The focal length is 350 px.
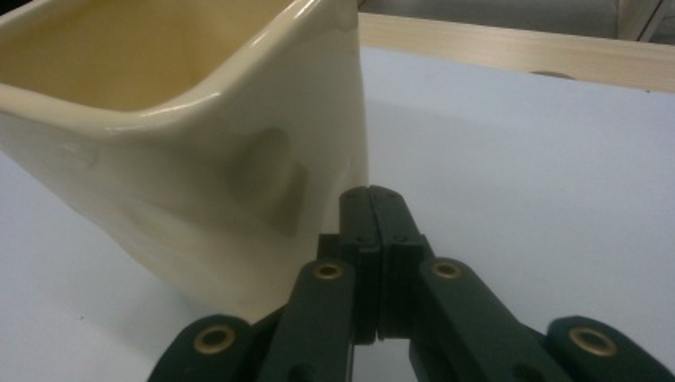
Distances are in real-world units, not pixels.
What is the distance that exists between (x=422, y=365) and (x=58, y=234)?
0.211 m

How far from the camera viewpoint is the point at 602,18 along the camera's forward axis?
1.431m

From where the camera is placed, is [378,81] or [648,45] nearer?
[378,81]

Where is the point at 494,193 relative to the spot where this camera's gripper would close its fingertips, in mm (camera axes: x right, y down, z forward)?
(71, -8, 62)

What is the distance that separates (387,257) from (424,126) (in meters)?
0.151

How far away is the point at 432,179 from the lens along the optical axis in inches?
7.25

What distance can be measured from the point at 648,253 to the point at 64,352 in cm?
25.4

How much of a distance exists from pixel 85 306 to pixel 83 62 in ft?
0.397

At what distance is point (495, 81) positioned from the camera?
0.229m

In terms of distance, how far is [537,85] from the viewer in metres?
0.222

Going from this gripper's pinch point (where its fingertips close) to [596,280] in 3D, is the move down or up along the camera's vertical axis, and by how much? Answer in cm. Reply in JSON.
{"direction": "down", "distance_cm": 2.8}

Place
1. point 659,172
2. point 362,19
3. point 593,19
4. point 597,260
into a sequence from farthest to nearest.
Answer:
point 593,19 → point 362,19 → point 659,172 → point 597,260

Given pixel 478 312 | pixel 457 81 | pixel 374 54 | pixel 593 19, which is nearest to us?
pixel 478 312

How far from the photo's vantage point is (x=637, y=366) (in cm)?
5.1

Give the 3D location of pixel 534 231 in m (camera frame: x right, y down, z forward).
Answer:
(0.091, 0.018, 0.159)

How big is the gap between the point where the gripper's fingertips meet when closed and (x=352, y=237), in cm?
3.3

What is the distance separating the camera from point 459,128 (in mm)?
206

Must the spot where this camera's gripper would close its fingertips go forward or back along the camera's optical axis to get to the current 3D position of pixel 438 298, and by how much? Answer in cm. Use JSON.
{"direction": "back", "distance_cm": 5.0}

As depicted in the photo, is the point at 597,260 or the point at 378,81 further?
the point at 378,81

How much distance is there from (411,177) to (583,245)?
83mm

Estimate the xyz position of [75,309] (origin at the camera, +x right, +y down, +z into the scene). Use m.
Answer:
(-0.122, 0.055, 0.161)

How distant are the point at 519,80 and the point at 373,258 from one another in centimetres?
20.9

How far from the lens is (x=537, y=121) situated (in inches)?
7.94

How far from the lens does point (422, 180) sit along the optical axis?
7.26 inches

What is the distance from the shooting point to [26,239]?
191 millimetres

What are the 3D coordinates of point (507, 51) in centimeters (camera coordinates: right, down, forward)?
(14.2, -11.7, 28.5)

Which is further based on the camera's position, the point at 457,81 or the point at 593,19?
the point at 593,19
